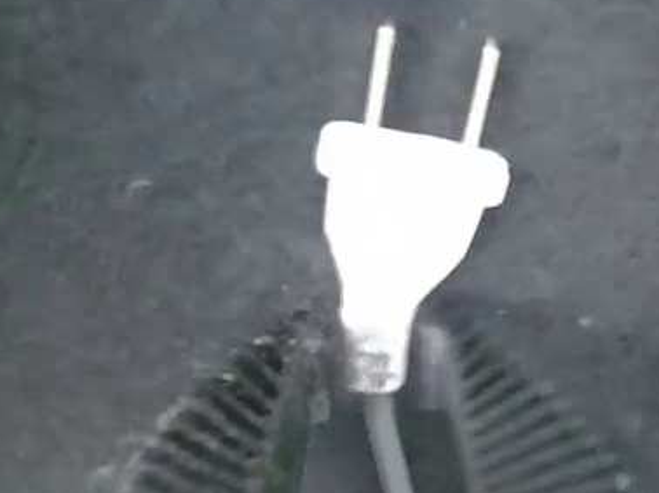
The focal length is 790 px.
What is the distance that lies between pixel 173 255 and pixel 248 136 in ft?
0.069

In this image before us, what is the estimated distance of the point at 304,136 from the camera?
10.7cm

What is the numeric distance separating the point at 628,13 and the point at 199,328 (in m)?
0.074

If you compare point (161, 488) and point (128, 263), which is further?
point (128, 263)

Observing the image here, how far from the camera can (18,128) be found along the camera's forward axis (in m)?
0.110

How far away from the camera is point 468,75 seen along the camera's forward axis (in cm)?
10.1

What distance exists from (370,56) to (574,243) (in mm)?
39

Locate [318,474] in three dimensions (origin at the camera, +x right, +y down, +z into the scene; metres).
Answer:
(-0.002, 0.036, 0.127)

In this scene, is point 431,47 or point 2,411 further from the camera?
point 2,411

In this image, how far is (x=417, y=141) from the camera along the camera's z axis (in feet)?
0.342

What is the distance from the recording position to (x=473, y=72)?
0.101 metres

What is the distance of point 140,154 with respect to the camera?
11.0cm

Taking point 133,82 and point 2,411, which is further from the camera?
point 2,411

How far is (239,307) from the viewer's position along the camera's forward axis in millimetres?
118

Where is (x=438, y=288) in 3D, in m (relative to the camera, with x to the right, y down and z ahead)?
(0.015, 0.006, 0.112)

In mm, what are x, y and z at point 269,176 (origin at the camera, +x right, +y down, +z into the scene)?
(-8, -10, 110)

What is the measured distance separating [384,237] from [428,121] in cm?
1.7

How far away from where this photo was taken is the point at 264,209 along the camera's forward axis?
112 millimetres

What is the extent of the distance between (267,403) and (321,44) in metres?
0.046

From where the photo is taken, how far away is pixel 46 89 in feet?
0.354
